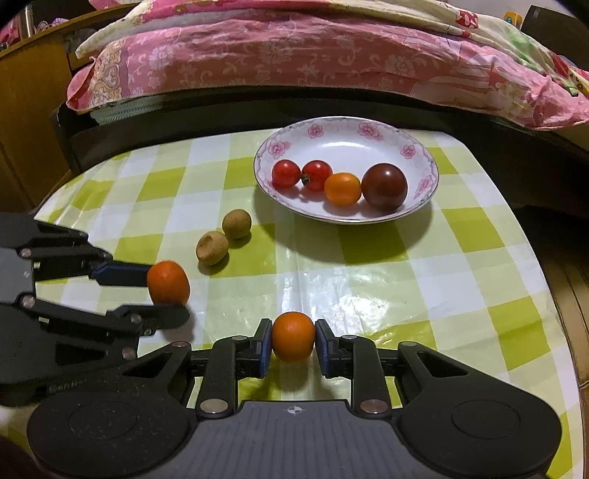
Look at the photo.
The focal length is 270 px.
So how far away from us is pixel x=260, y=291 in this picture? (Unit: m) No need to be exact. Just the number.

0.21

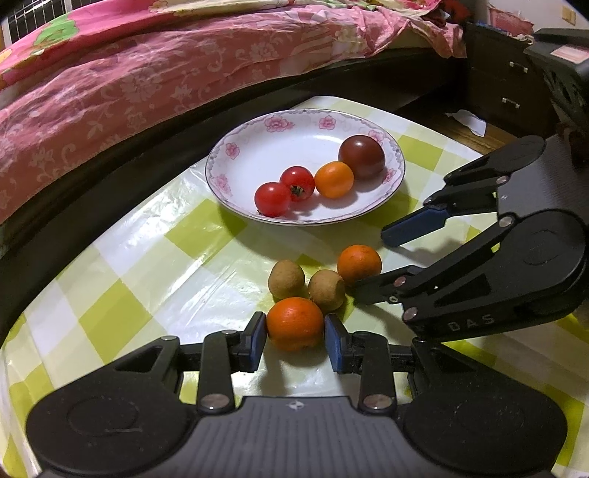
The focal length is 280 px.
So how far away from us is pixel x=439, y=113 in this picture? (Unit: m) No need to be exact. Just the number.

1.04

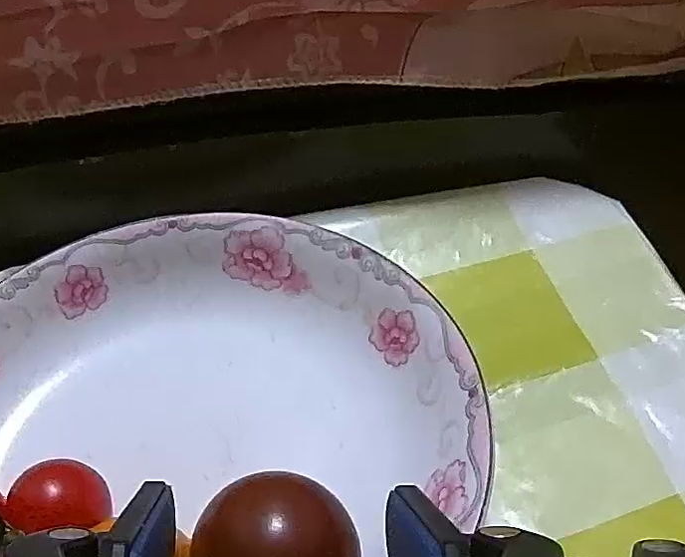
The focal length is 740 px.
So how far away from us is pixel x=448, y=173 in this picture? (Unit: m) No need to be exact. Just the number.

0.31

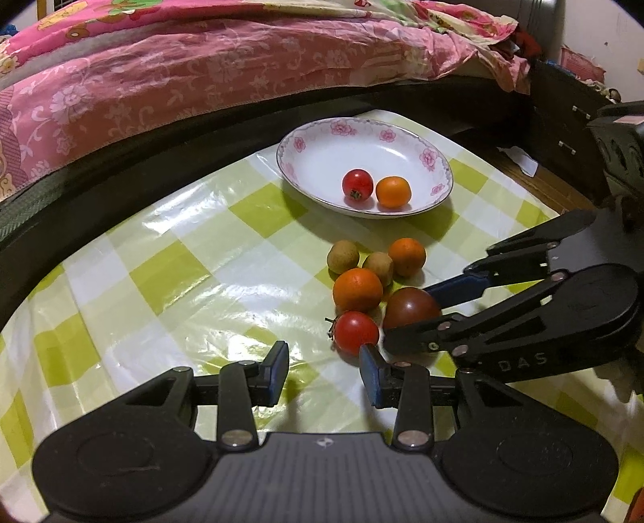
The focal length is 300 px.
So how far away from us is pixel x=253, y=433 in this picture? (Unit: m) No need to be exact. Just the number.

0.06

